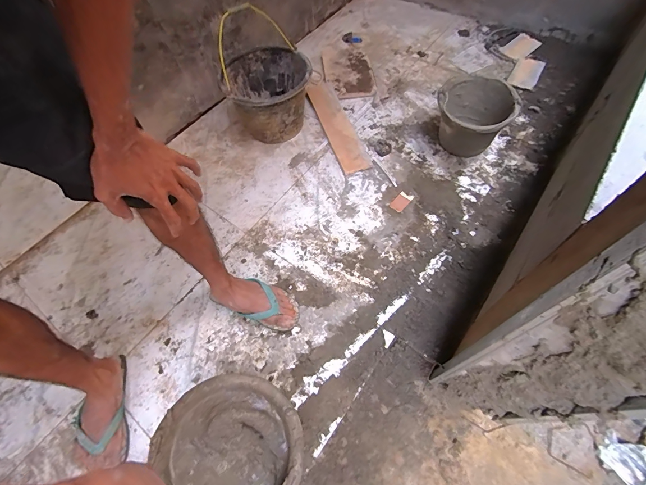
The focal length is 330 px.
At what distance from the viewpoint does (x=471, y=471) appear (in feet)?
2.32

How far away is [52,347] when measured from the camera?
56.0 cm

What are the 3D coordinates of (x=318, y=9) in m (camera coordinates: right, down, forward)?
(-0.020, -0.990, 1.389)

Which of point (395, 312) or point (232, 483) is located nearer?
point (232, 483)

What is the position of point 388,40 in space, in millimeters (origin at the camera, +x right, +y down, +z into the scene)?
(272, -839, 1355)

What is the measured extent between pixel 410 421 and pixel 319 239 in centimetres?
48.9

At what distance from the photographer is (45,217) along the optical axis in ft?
3.25

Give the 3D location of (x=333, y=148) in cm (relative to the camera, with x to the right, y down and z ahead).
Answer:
(3.4, -30.4, 105.7)

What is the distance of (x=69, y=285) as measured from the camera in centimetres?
89.0

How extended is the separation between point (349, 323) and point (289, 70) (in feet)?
2.73

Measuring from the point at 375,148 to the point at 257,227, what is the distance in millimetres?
454

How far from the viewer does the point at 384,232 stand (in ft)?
2.96

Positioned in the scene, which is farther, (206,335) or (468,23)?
(468,23)

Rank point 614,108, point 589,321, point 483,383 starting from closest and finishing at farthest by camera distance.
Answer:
point 589,321, point 483,383, point 614,108

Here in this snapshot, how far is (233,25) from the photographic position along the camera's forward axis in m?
1.14

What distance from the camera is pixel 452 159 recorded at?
3.294 feet

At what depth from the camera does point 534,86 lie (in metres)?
1.11

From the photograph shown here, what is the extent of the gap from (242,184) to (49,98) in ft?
2.21

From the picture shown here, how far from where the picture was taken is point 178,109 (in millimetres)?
1144

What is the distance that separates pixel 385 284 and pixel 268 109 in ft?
1.98

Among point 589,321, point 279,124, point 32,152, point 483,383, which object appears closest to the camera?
point 589,321

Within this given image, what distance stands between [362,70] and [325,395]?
110.6 cm

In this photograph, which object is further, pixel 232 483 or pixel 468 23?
pixel 468 23
